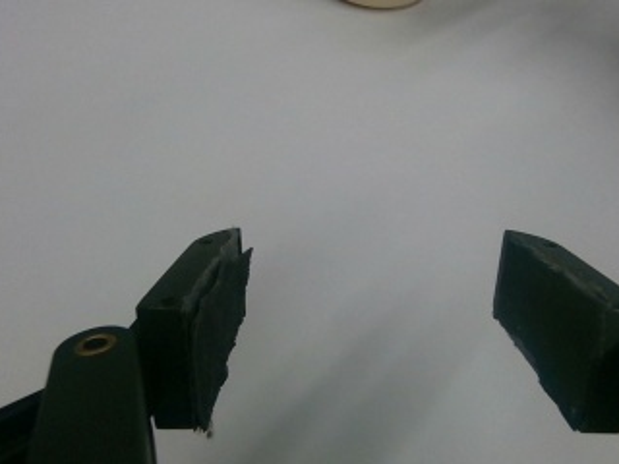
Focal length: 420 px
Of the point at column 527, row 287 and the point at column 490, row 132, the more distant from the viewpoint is the point at column 490, row 132.
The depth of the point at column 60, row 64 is 0.286 m.
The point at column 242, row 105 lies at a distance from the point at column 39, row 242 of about 0.137 m.
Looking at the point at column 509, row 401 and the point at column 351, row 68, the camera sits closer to the point at column 509, row 401.
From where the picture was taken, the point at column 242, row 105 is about 0.270 m away.
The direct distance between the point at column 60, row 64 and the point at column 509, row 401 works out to 0.328 m.
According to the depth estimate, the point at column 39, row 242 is 0.208 m from the camera.
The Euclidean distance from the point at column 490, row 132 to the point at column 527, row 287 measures 0.208 m.
